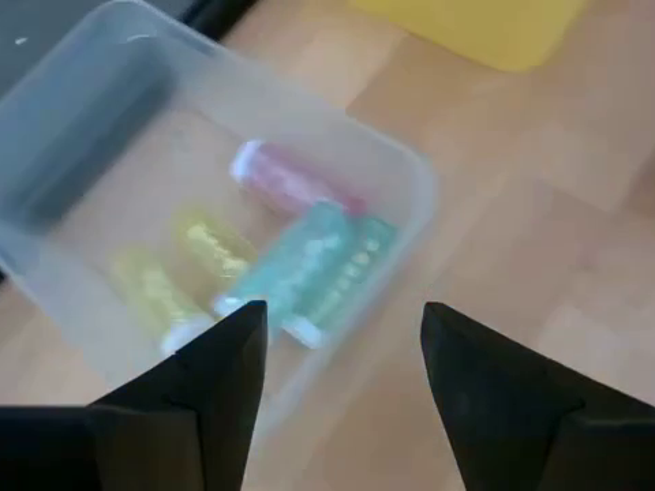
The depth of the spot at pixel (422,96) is 0.246 m.
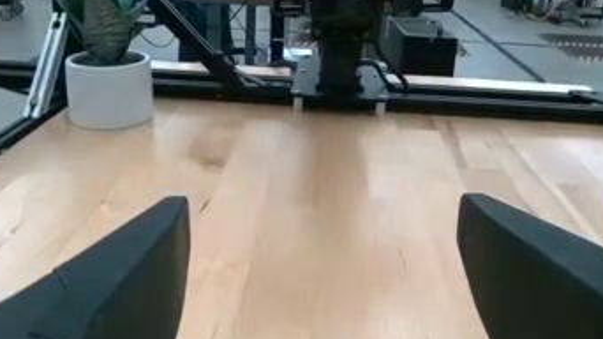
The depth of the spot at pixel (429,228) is 0.491 m.
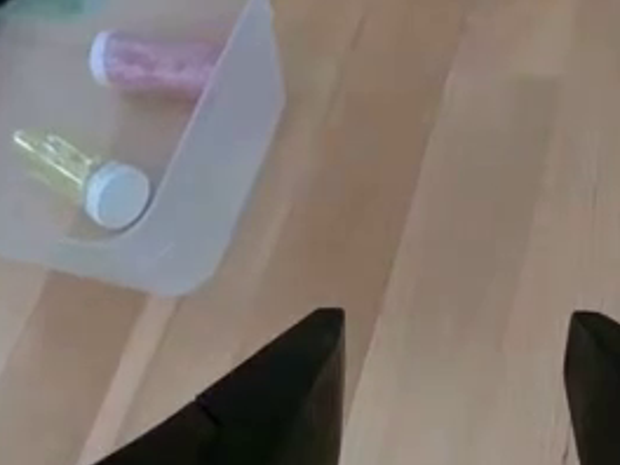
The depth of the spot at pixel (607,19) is 0.317 m.
